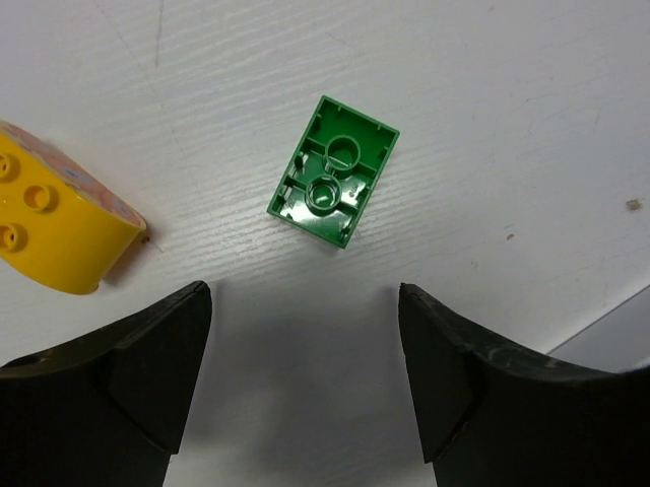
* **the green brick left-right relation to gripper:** Right
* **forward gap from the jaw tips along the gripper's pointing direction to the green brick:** 1.8 inches
